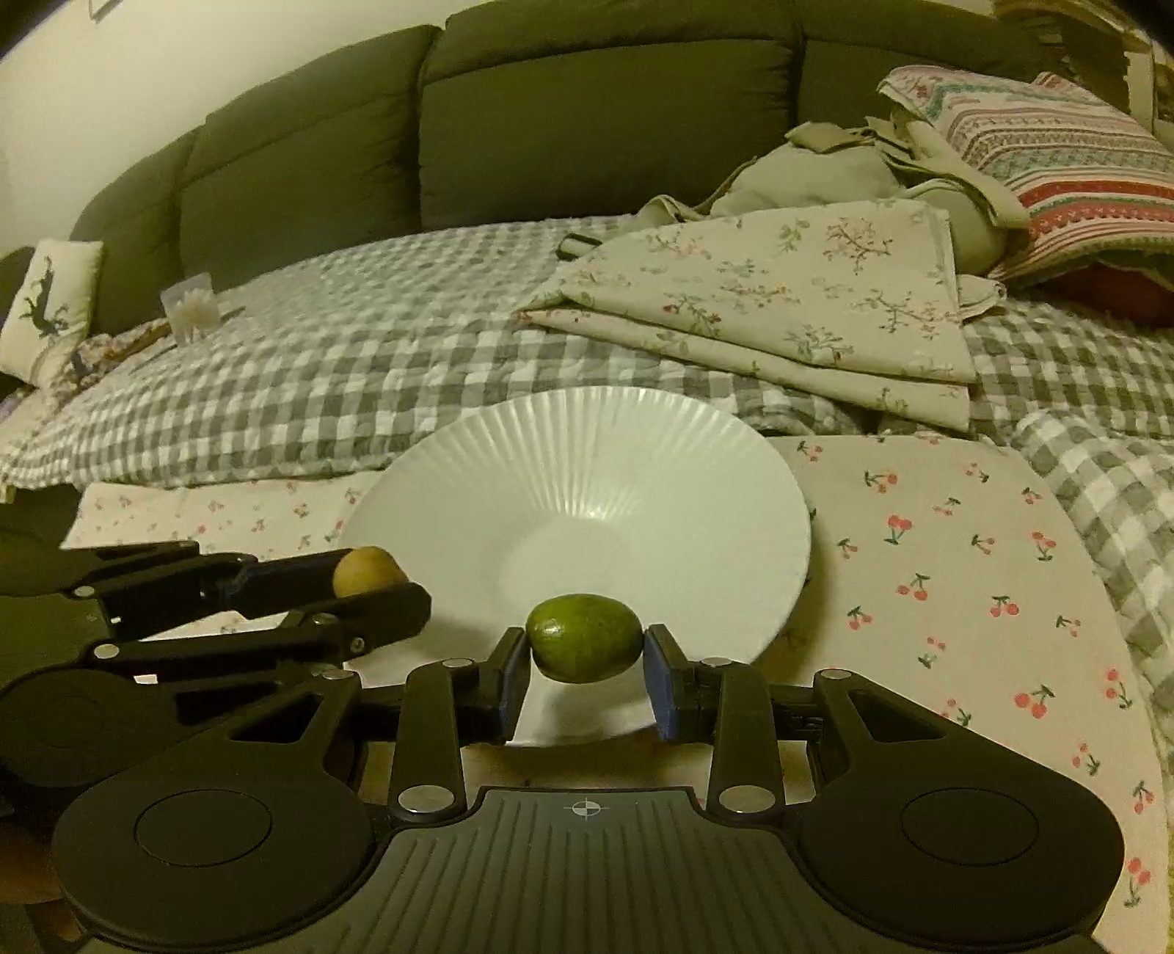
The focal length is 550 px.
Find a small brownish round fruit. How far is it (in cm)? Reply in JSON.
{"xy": [368, 568], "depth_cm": 18.0}
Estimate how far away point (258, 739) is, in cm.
6.7
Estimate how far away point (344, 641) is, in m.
0.14
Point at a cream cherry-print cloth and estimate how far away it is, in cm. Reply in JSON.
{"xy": [955, 588], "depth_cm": 20.0}
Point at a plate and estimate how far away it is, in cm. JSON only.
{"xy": [646, 498], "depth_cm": 27.4}
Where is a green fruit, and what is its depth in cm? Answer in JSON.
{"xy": [585, 637], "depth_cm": 13.4}
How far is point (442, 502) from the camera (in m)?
0.28
